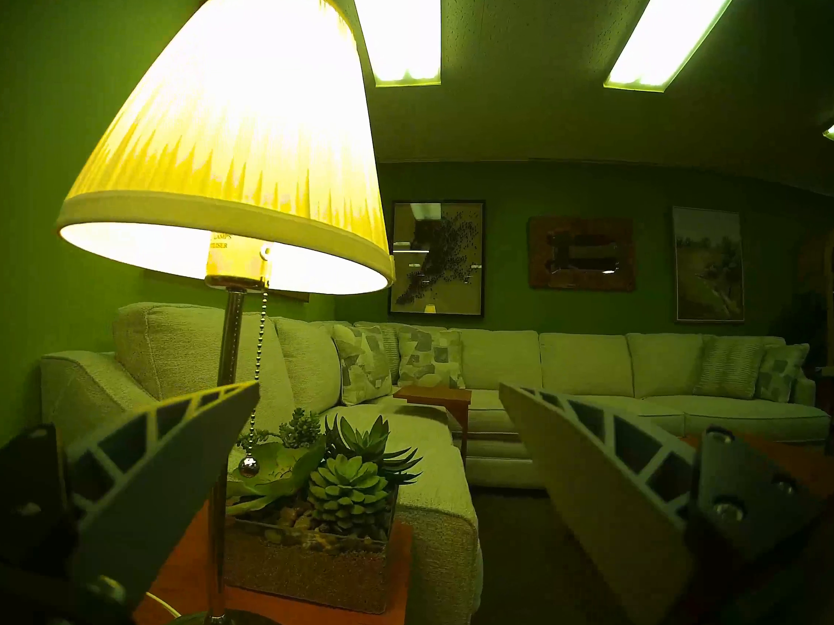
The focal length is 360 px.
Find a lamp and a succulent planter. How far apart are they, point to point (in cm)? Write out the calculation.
Lamp: at (230, 175), depth: about 15.5 cm
Succulent planter: at (325, 568), depth: about 33.9 cm
Gap across the image: about 34.1 cm
Depth gap = 33.9 - 15.5 = 18.4 cm
Distance = sqrt(gap across the image^2 + depth gap^2) = sqrt(34.1^2 + 18.4^2) = 38.7 cm
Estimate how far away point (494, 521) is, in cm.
163.7
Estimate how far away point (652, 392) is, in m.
2.302
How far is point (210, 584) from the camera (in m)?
0.221
